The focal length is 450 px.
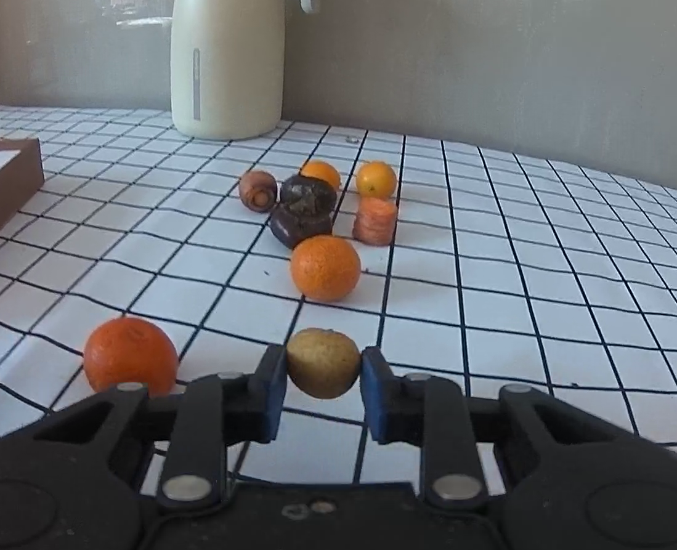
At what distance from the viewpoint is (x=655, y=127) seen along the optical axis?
0.503 meters

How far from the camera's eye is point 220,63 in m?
0.435

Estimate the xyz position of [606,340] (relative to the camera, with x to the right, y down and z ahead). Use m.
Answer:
(0.170, 0.044, 0.254)

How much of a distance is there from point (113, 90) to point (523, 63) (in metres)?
0.592

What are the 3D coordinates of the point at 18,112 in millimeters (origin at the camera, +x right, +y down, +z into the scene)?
(-523, -258, 580)

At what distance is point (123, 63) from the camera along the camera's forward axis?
58.1 cm

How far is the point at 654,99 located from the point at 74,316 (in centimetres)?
68.8

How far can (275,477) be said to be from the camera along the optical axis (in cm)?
17.1

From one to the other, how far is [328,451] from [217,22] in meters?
0.424

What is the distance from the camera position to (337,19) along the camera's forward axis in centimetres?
51.4

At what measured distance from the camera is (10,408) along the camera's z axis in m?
0.171

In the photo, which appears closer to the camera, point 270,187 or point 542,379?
point 542,379

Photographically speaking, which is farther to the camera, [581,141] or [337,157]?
[581,141]

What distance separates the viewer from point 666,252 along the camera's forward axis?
14.27 inches

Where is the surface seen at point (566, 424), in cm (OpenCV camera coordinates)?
(4.4, 2.9, 7.8)

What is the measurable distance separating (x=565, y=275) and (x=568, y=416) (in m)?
0.269

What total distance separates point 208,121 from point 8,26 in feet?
1.687

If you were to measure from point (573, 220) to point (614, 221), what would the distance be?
0.057 meters

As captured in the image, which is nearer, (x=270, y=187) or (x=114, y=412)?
(x=114, y=412)

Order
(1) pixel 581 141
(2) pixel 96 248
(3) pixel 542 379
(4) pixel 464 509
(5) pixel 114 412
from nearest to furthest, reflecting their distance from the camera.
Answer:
(4) pixel 464 509, (5) pixel 114 412, (3) pixel 542 379, (2) pixel 96 248, (1) pixel 581 141

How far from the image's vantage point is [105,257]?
284 mm

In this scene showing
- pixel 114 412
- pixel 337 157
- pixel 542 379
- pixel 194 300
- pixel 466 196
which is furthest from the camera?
pixel 337 157

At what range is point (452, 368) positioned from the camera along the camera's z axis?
0.231 m
